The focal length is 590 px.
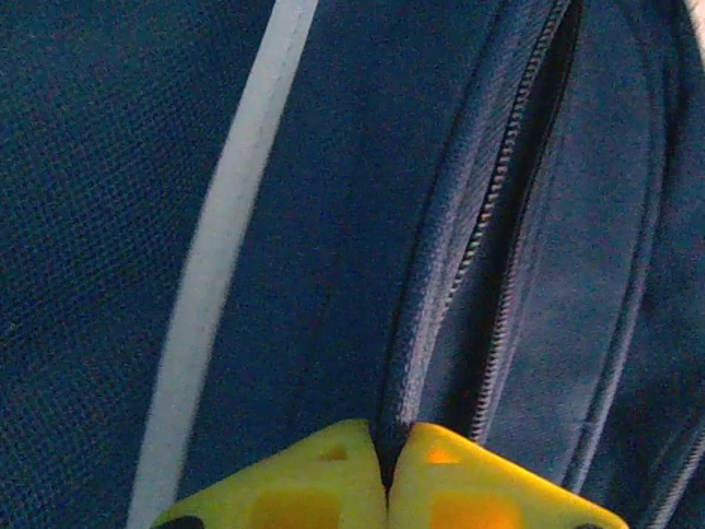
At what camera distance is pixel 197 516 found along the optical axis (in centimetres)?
6.6

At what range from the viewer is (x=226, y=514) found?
6.7 cm

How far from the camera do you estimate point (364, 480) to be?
0.07 meters

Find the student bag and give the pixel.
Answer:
(50, 260)

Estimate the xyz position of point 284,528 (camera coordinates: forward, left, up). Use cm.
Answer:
(7.3, 0.8, -3.2)

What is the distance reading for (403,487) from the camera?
7.1 centimetres

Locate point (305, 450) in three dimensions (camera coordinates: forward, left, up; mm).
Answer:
(82, 6, -25)

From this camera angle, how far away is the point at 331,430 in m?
0.09

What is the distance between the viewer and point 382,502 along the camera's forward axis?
6.8 cm

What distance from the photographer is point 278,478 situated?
0.07m

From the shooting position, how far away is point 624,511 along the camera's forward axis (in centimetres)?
16.8
